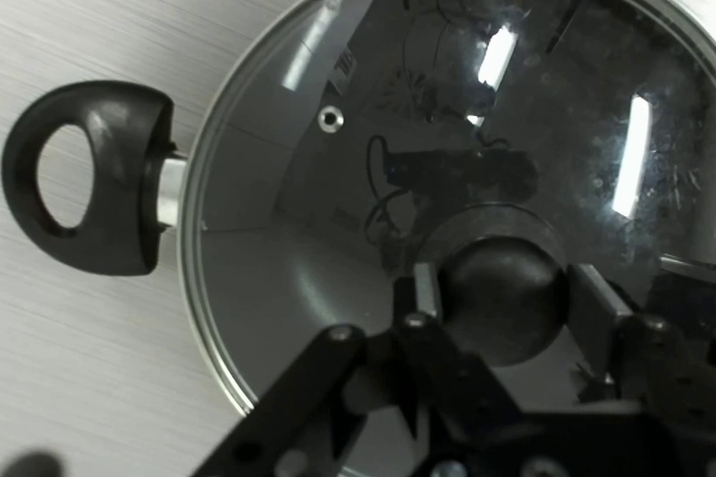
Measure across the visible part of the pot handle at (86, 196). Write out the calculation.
Real size ≈ 8.5 cm
Endpoints: (75, 268), (106, 81)
Size in pixels = √((106 − 75)² + (268 − 81)²) = 190 px
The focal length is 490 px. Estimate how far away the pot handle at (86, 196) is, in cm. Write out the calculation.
Distance from the camera = focal length × real size / size in pixels = 490 × 8.5 / 190 = 21.9 cm
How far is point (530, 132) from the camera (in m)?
0.191
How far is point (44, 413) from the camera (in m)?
0.354
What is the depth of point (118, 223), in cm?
21.4
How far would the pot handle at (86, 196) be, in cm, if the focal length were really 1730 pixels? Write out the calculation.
Distance from the camera = focal length × real size / size in pixels = 1730 × 8.5 / 190 = 77.4 cm
